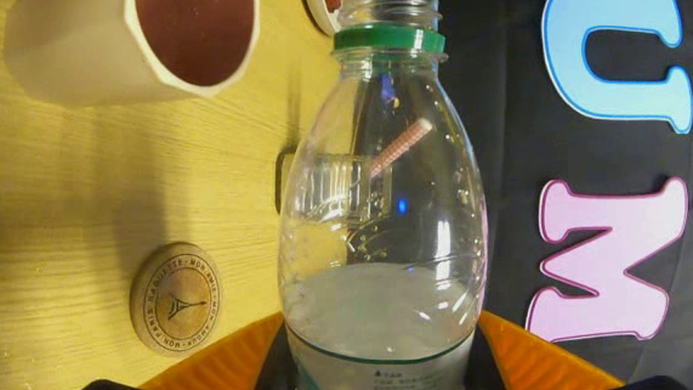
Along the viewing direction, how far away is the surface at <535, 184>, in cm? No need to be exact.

Somewhere near 58 cm.

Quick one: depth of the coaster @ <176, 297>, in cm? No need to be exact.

Somewhere near 24 cm.

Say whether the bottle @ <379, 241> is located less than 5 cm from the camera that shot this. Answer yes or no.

no

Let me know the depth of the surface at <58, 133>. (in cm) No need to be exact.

Close to 16 cm.

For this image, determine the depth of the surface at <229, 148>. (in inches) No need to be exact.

Roughly 12 in from the viewpoint.

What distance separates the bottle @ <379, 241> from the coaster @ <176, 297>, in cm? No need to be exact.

Around 19 cm, point to point.

